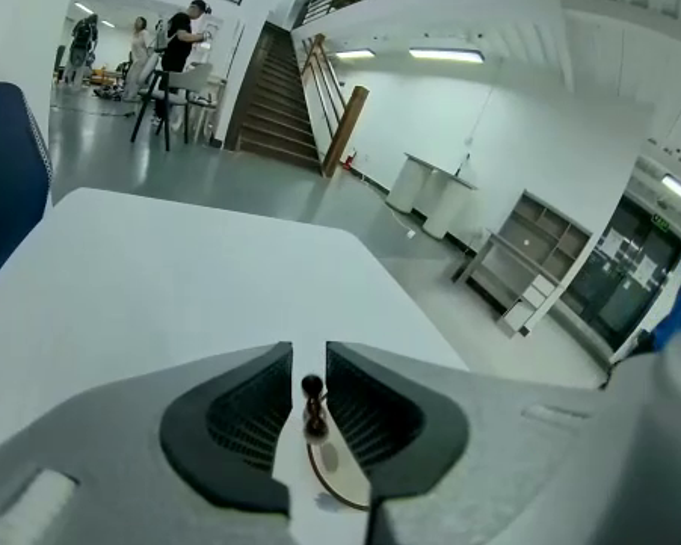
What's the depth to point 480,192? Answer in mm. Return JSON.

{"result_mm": 2611}

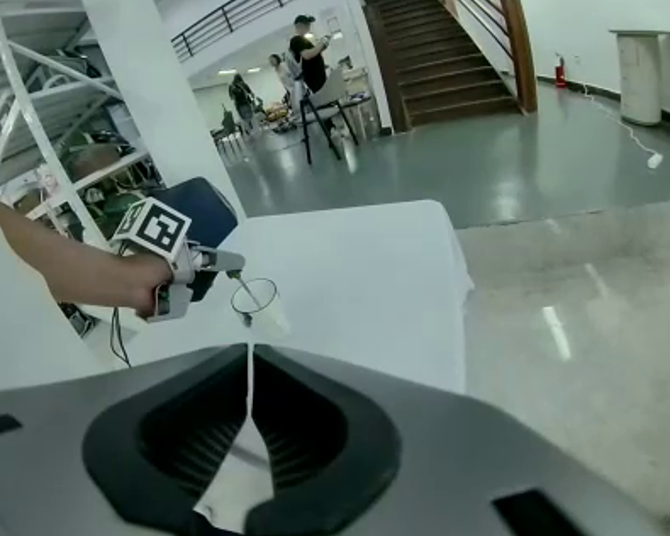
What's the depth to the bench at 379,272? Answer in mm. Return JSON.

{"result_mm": 525}

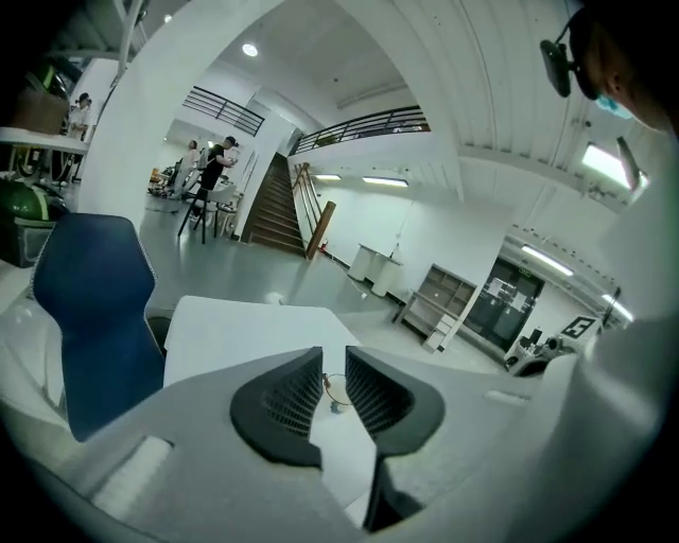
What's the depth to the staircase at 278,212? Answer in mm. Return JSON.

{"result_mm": 3652}

